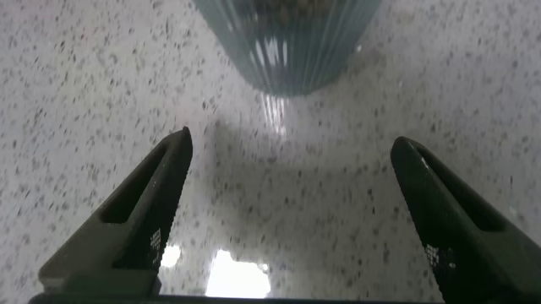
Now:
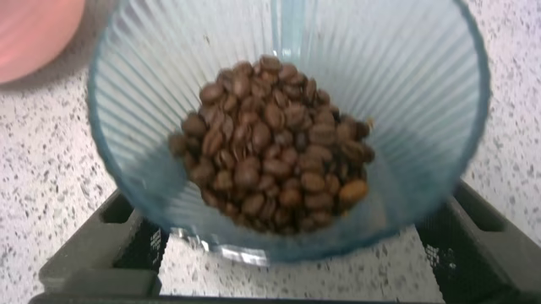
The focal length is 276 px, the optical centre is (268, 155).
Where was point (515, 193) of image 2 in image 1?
[519, 57]
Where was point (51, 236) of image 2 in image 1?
[75, 100]
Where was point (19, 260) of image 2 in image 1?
[51, 119]
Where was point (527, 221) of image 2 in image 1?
[525, 83]
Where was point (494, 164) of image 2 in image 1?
[504, 28]
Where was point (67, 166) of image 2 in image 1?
[81, 37]
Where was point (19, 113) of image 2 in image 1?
out of view
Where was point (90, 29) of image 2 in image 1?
out of view
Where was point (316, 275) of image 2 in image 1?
[317, 130]
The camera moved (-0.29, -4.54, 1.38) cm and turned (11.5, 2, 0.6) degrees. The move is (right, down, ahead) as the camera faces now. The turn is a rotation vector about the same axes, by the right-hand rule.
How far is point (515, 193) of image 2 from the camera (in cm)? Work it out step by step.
In image 1: (519, 57)
Lens distortion: small
Without the rotation = (519, 57) rotated by (-11.5, -2, -0.6) degrees = (490, 116)
Shift in y = 116 - 193 = -77 px
Pixels from centre = 116 - 155 = -39 px
Depth = (focal length × move down - pixels from centre × move ahead) / shift = (276 × (-4.54) - (-39) × 1.38) / (-77) = (-1253.04 - (-53.82)) / (-77) = -1199.22 / (-77) = 15.6 cm
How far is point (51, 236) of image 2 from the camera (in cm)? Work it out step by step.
In image 1: (75, 100)
Lens distortion: small
Without the rotation = (75, 100) rotated by (-11.5, -2, -0.6) degrees = (64, 158)
Shift in y = 158 - 236 = -78 px
Pixels from centre = 158 - 155 = 3 px
Depth = (focal length × move down - pixels from centre × move ahead) / shift = (276 × (-4.54) - 3 × 1.38) / (-78) = (-1253.04 - 4.14) / (-78) = -1257.18 / (-78) = 16.1 cm
